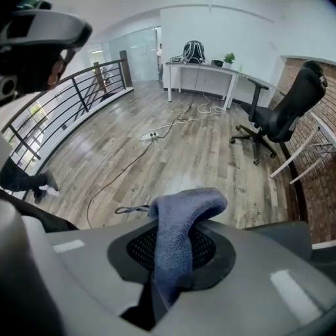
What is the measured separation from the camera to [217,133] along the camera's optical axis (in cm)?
116.7

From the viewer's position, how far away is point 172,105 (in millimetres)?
1696

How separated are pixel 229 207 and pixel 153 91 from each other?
303.1cm

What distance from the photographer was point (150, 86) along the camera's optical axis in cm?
267.2

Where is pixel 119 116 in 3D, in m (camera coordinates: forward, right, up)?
(1.607, -0.896, 0.930)

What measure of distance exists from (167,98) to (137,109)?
0.725 m

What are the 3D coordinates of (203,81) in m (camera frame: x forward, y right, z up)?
(1.761, 0.767, 1.976)

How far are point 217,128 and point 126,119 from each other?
143.8cm

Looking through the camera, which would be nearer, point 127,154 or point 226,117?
point 127,154

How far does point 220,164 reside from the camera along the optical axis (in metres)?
0.900

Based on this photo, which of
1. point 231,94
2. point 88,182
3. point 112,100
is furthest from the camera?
point 112,100

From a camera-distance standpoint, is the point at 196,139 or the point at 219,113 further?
the point at 219,113

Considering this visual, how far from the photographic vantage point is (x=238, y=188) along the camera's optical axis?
74.2 cm

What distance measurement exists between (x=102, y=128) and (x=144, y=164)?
1.157 metres

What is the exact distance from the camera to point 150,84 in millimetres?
2912

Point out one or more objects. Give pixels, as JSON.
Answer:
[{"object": "blue-grey cloth", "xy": [183, 216]}]

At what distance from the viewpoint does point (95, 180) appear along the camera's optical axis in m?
0.889

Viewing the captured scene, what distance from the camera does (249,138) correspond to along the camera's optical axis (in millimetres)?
902
